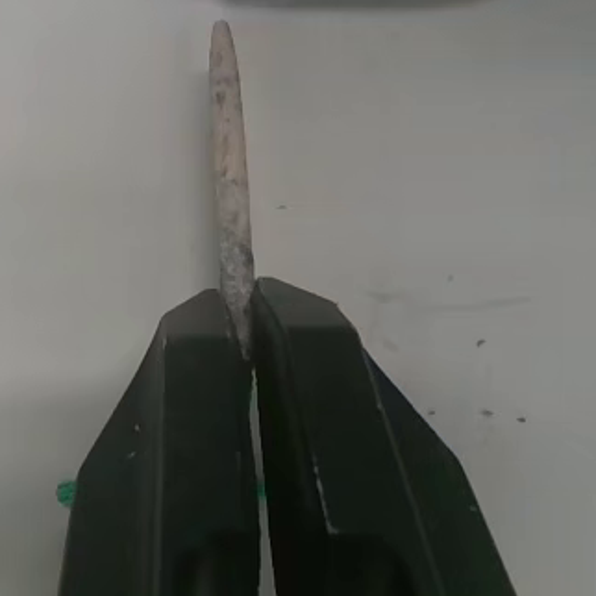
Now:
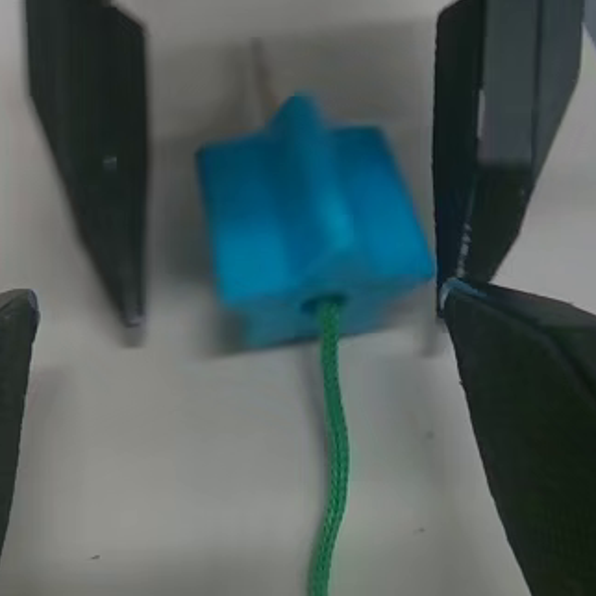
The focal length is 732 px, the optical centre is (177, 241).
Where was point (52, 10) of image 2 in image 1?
out of view
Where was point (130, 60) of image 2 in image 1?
out of view
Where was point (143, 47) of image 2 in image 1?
out of view
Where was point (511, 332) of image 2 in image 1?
on the gripper
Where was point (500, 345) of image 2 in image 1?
on the gripper
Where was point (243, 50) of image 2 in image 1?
out of view
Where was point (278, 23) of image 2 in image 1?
out of view
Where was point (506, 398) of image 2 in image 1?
on the gripper
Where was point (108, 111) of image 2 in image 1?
out of view
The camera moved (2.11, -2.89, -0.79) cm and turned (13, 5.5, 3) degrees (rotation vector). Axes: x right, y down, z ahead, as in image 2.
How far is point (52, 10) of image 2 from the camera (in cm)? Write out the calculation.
In image 1: out of view, so can't triangulate
Depth ≈ 10.5 cm
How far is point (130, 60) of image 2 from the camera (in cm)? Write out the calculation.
In image 1: out of view, so can't triangulate
Depth ≈ 12.1 cm
